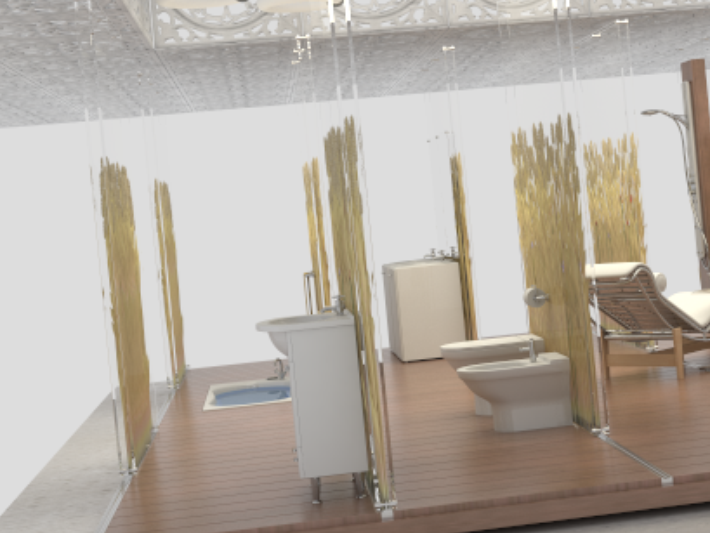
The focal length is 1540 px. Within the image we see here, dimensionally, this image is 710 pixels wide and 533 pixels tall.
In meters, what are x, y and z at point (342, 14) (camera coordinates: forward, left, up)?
(6.84, 0.05, 1.12)

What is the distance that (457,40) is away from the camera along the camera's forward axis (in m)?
14.2

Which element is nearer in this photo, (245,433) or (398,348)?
(245,433)

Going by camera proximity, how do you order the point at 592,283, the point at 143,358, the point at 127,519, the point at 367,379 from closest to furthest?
the point at 367,379 < the point at 127,519 < the point at 592,283 < the point at 143,358

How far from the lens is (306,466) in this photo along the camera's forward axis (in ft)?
23.1

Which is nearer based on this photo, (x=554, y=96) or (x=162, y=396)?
(x=554, y=96)

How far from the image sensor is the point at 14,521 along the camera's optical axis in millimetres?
8424

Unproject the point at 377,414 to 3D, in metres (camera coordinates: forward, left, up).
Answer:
(6.76, -0.10, -0.64)

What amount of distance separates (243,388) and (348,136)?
19.9 feet

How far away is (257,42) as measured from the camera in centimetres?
1296

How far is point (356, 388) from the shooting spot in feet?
23.1

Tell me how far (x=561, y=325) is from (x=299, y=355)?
7.18 ft

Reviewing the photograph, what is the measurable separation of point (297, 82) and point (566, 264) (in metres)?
4.08

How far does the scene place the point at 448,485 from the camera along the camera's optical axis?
23.5 feet

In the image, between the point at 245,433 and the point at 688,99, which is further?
the point at 688,99

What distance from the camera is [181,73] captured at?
1501cm

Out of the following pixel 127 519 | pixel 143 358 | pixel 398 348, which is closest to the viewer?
pixel 127 519

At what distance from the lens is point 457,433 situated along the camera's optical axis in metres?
8.76

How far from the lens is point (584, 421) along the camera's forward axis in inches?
327

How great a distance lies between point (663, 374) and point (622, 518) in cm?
376

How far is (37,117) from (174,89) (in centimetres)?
283

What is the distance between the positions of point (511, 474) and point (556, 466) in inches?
9.8

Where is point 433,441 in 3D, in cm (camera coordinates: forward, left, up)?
(854, -43, -97)
